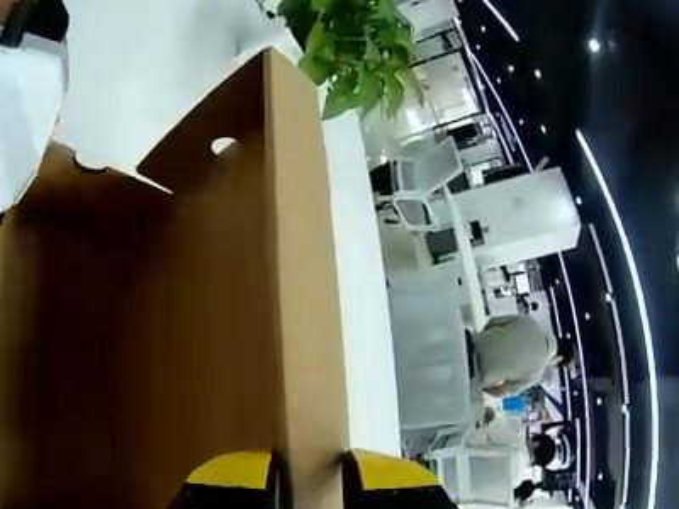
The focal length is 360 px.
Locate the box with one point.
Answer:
[153, 370]

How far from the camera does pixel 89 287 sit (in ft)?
0.83

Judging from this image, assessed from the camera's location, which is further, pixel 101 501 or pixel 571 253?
pixel 571 253

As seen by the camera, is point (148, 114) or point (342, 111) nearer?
point (148, 114)

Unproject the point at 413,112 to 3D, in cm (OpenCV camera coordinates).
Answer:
(112.4, -209.1, 494.0)

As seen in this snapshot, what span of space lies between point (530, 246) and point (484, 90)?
106.72 inches

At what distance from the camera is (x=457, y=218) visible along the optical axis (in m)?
3.26

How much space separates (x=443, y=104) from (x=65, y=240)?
19.728 ft

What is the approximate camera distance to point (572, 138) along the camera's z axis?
3.77m

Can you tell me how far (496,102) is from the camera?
17.010 feet

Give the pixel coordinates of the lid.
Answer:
[309, 319]

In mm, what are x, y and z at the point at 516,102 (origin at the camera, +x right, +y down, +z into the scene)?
(2908, -2483, 4927)

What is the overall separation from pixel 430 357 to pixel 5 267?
1021 millimetres

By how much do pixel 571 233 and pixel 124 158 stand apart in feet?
17.02

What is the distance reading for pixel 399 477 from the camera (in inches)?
3.25

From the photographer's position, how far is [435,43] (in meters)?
5.31

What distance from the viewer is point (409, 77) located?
583 mm

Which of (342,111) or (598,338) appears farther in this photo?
(598,338)

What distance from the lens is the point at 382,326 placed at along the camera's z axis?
884 millimetres
